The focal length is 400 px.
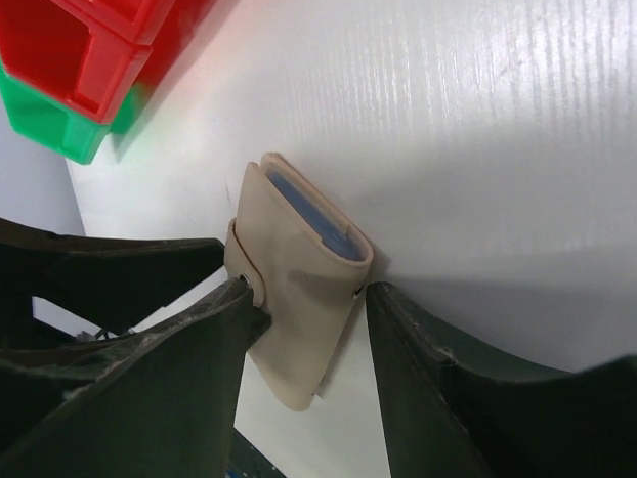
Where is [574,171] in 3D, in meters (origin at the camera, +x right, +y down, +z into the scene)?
(0.060, -0.016, 0.094)

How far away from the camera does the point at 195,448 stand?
82mm

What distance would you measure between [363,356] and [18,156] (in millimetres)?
764

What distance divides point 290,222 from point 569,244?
0.305 ft

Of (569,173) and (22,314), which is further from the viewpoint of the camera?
(22,314)

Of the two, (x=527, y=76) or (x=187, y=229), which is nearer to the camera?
(x=527, y=76)

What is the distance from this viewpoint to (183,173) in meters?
0.265

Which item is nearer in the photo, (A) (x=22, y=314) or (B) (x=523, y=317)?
(B) (x=523, y=317)

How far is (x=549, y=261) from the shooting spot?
4.04 inches

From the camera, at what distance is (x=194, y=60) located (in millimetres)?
216

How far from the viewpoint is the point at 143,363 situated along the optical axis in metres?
0.070

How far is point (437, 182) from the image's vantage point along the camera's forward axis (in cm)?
12.1

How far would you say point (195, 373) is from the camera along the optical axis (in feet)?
0.266

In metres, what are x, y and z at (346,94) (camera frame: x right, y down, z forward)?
(0.010, -0.050, 0.139)

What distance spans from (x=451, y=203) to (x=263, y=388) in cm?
18.7

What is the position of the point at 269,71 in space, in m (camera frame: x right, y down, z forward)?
(-0.021, -0.071, 0.168)

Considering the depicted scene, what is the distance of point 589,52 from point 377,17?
61 millimetres

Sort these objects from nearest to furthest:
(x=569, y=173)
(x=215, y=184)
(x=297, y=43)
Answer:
(x=569, y=173) → (x=297, y=43) → (x=215, y=184)

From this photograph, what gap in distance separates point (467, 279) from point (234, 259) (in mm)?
113

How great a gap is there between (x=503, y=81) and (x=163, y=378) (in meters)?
0.102

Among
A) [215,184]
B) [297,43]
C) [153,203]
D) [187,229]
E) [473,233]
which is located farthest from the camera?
[153,203]

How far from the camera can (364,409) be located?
178mm

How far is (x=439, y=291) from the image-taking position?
0.130 meters
